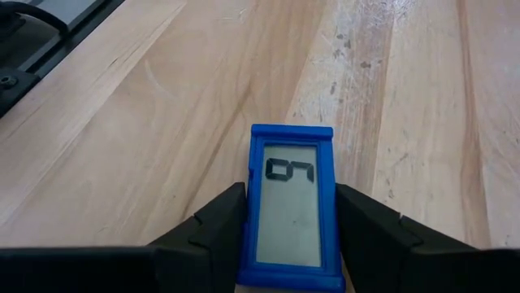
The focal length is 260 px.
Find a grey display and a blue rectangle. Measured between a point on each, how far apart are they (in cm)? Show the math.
Grey display: pixel (288, 242), depth ≈ 9.0 cm
Blue rectangle: pixel (322, 277), depth ≈ 8.3 cm
Difference in the image plane ≈ 1.3 cm
Depth difference = 9.0 − 8.3 = 0.7 cm
Distance = √(difference in the image plane² + depth difference²) = √(1.3² + 0.7²) = 1.5 cm
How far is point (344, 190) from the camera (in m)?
0.09
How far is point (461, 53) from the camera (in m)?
0.13
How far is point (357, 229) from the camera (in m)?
0.08
